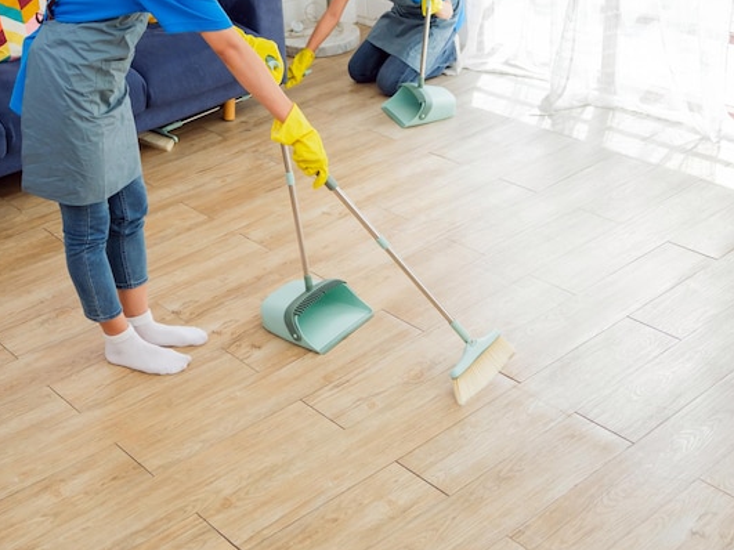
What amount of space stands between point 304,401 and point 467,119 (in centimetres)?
174

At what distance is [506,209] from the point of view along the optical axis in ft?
10.2

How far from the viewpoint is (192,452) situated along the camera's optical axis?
86.3 inches

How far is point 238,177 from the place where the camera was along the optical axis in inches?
135

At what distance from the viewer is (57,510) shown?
80.9 inches

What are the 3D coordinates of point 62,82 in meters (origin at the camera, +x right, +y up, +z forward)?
(-0.61, 0.38, 2.05)

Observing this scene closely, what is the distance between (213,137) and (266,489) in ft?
6.43

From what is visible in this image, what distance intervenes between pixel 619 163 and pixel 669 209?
0.35 m

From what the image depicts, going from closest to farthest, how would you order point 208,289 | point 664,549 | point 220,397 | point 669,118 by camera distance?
point 664,549
point 220,397
point 208,289
point 669,118

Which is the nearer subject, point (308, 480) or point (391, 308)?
point (308, 480)

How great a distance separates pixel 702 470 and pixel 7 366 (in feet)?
5.33

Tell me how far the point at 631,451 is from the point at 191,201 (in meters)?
1.72

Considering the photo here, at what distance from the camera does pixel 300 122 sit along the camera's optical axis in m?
2.10

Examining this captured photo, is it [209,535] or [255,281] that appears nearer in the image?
[209,535]

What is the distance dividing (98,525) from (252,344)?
2.20ft

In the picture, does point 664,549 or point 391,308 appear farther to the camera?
point 391,308

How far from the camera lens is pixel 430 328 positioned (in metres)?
2.56

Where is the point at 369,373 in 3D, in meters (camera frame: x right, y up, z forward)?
(0.01, -0.23, 2.41)

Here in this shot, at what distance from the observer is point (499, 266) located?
9.22 feet

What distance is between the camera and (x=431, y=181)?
3311mm

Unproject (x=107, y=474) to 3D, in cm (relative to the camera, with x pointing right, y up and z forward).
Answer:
(-54, -42, 215)

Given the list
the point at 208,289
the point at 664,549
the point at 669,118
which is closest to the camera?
the point at 664,549

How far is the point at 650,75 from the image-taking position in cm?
361
